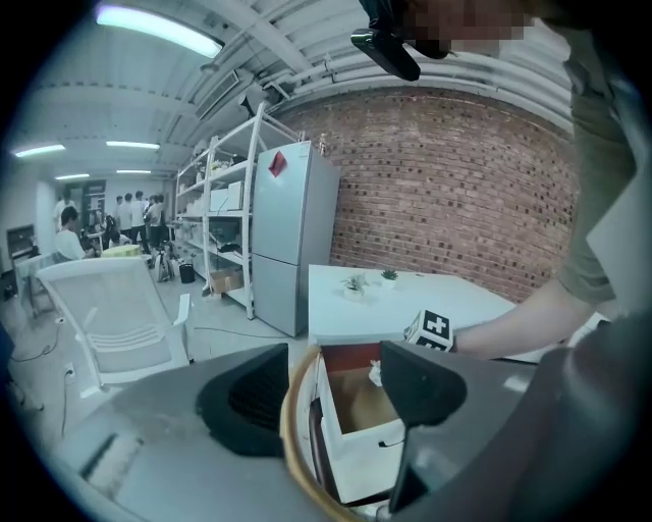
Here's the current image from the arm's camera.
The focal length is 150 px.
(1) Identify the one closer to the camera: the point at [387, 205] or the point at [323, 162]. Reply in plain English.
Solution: Of the point at [387, 205] and the point at [323, 162], the one in front from the camera's view is the point at [323, 162].
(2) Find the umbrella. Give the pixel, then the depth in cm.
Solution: I don't see the umbrella anywhere in the frame.
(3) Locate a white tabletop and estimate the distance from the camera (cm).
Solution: [428, 299], 58.1 centimetres
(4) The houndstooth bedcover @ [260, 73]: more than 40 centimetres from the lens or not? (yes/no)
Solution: I can't answer that: there isn't a houndstooth bedcover in the photo.
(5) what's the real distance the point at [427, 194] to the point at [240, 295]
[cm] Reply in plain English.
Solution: In the real scene, the point at [427, 194] and the point at [240, 295] are separated by 192.7 centimetres, point to point.
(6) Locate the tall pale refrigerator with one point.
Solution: [290, 236]
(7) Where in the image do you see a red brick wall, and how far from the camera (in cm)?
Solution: [458, 195], 92.1 centimetres
